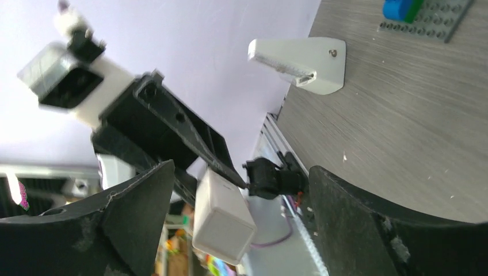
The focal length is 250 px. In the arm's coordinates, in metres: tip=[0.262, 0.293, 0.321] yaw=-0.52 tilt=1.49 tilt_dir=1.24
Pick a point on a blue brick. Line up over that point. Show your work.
Blue brick: at (393, 12)
Where the gripper would land: right of the picture
Gap right in the picture: about -0.001 m
Gap up in the picture: about 0.282 m
Picture right, in the arm's axes = (cos(yaw), sin(yaw)) = (cos(-0.52), sin(-0.52)) = (0.868, -0.497)
Picture up, in the arm's axes = (-sin(yaw), cos(yaw)) = (0.497, 0.868)
Move = gap right * picture right + gap up * picture up = -0.001 * (0.868, -0.497) + 0.282 * (0.497, 0.868) = (0.139, 0.245) m
New position = tip + move = (0.262, 0.293) + (0.139, 0.245) = (0.401, 0.538) m
Distance to move = sqrt(0.139^2 + 0.245^2) = 0.282 m
Lined up before moving (within 0.02 m)? 0.282 >= 0.02, so no
